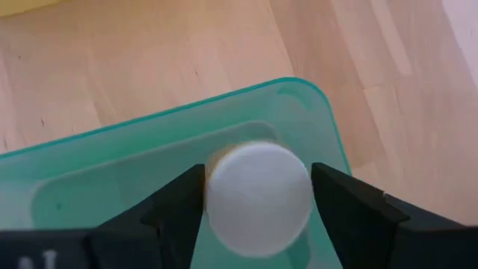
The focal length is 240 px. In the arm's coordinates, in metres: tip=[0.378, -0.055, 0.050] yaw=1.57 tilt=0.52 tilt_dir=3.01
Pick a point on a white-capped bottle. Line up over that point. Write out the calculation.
White-capped bottle: pixel (257, 196)
Going straight down, the gripper lands at: (262, 175)
Gap right in the picture ≈ -0.004 m
Gap up in the picture ≈ -0.008 m
Picture right, in the arm's axes = (cos(yaw), sin(yaw)) = (cos(1.57), sin(1.57)) = (0.001, 1.000)
Picture up, in the arm's axes = (-sin(yaw), cos(yaw)) = (-1.000, 0.001)
Move = gap right · picture right + gap up · picture up = -0.004 · (0.001, 1.000) + (-0.008) · (-1.000, 0.001) = (0.008, -0.004) m
New position = tip + move = (0.378, -0.055) + (0.008, -0.004) = (0.386, -0.059) m
Length of the move = √(0.008² + (-0.004)²) = 0.009 m
Lined up before moving (within 0.02 m)? 0.009 < 0.02, so yes
